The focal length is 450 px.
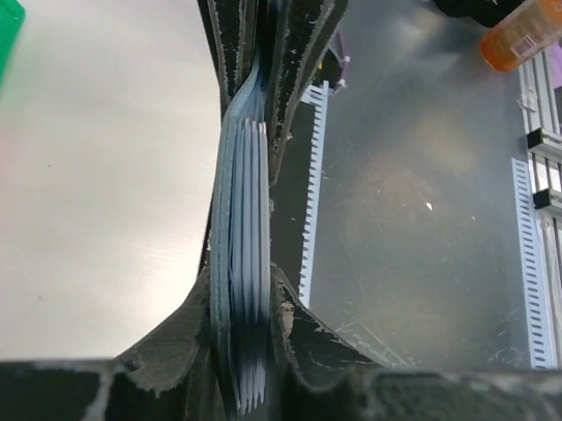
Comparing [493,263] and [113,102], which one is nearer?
[113,102]

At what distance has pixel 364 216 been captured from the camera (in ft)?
1.912

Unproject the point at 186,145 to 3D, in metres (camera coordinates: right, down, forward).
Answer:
(-0.109, -0.075, 0.512)

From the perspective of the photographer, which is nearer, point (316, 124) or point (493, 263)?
point (316, 124)

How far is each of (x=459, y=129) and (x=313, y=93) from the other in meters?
0.255

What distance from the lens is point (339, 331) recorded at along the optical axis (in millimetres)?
512

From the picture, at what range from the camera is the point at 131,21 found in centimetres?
53.7

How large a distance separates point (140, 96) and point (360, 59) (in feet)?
1.115

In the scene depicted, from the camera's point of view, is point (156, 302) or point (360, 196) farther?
point (360, 196)

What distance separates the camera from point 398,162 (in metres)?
0.639

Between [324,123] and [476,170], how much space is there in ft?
0.862

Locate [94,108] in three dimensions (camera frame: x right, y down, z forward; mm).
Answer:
(-205, -113, 480)

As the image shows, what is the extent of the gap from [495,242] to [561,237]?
147mm

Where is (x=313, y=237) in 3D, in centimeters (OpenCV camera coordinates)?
(3.7, 3.2, 53.9)

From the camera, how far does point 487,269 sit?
25.25 inches

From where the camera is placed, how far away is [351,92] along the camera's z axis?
0.648 metres

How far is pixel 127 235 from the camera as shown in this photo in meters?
0.449

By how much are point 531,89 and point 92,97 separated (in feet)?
2.467

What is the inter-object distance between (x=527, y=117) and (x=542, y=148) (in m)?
0.066

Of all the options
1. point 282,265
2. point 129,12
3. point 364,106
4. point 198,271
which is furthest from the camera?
point 364,106

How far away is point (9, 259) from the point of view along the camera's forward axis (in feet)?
1.300

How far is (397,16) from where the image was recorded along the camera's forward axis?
752mm

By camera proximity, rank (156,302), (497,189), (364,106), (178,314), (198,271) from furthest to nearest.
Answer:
(497,189), (364,106), (198,271), (156,302), (178,314)
